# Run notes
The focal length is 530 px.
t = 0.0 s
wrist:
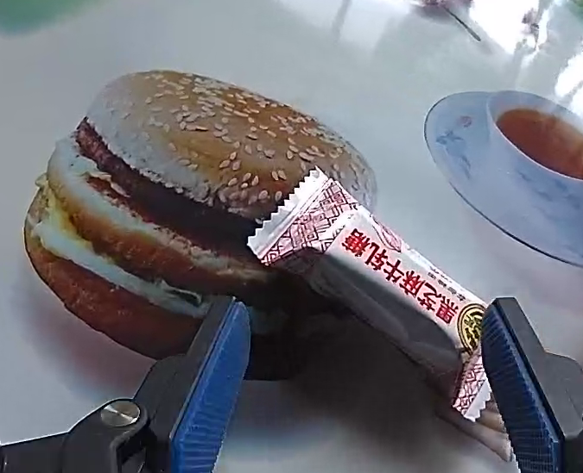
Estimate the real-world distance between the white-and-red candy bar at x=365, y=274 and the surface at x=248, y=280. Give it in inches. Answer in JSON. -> {"value_in": 1.3}
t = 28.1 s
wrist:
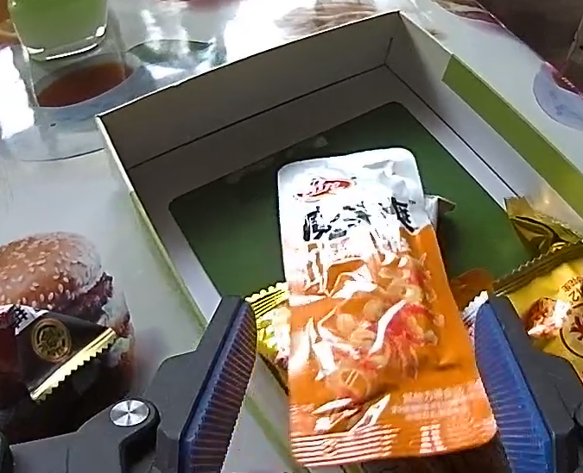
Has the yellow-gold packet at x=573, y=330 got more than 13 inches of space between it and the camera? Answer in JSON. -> {"value": false}
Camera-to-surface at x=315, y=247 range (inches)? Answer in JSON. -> {"value_in": 6.6}
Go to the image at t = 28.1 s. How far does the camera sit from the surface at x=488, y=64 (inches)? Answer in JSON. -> {"value_in": 10.3}
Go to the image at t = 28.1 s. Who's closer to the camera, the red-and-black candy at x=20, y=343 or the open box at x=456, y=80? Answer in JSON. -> {"value": "red-and-black candy"}
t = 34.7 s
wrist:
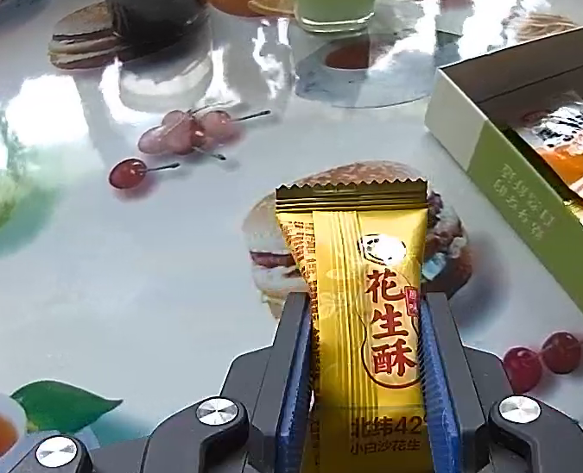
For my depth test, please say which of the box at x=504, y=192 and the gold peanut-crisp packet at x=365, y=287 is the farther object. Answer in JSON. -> {"value": "box"}
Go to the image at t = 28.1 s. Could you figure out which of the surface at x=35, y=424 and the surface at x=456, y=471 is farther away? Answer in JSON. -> {"value": "surface at x=35, y=424"}
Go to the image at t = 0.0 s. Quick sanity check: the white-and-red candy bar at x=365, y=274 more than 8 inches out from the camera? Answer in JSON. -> {"value": false}
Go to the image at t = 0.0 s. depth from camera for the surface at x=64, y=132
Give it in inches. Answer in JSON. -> {"value_in": 5.6}
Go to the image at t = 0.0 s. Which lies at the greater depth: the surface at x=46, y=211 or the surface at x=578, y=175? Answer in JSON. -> {"value": "surface at x=578, y=175"}
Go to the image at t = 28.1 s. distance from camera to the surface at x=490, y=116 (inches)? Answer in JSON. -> {"value_in": 8.3}
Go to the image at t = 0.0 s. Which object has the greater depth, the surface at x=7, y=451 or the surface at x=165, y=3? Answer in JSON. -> {"value": "surface at x=165, y=3"}
